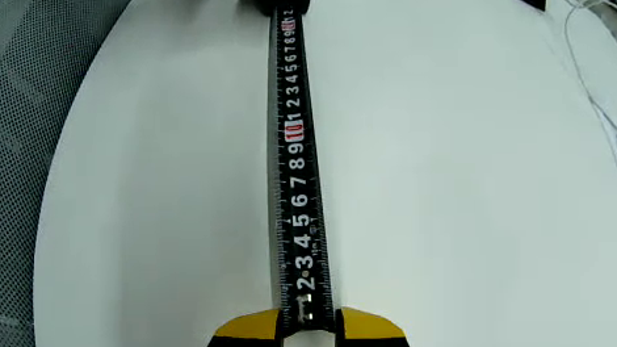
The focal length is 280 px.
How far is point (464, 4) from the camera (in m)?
0.244
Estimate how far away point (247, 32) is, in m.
0.205
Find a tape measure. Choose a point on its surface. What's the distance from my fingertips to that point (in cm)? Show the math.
Where the fingertips would meet: at (319, 298), depth ~ 12.5 cm
Tape measure: at (297, 191), depth ~ 13.6 cm
Ahead = object depth - fingertip depth = 13.6 - 12.5 = 1.1 cm
Right of the fingertips ~ -1.1 cm
Down from the fingertips ~ -5.2 cm
Distance = sqrt(ahead**2 + right**2 + down**2) = sqrt(1.1**2 + (-1.1)**2 + (-5.2)**2) = 5.4 cm
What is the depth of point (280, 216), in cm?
13.1
